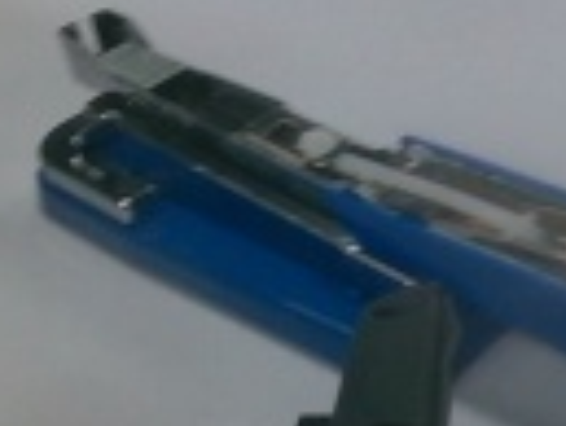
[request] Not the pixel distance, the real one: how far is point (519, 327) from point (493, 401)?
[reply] 2 centimeters
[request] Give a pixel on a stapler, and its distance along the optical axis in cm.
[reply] (497, 230), 17 centimeters
